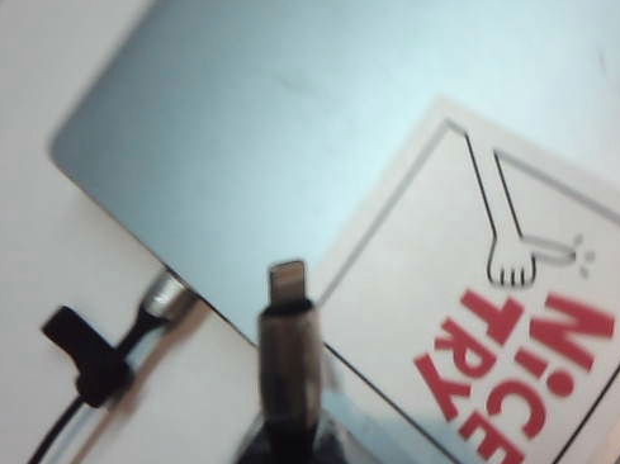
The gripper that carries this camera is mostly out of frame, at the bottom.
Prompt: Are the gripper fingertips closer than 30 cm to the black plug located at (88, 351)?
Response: Yes.

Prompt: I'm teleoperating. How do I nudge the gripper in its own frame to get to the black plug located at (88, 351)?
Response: Left 9.2 cm, then down 7.2 cm, then forward 10.0 cm.

